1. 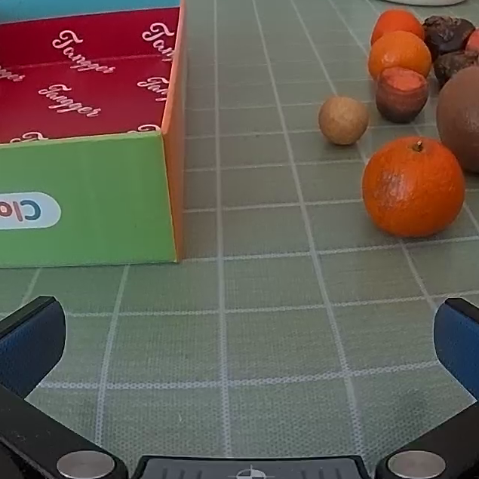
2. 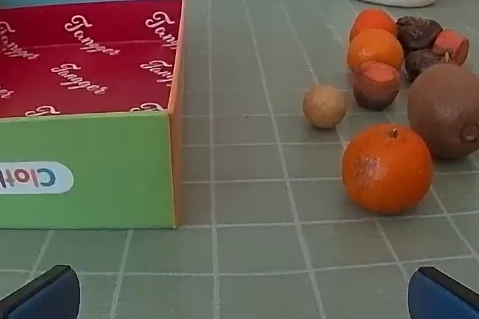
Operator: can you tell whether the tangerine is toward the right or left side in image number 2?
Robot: right
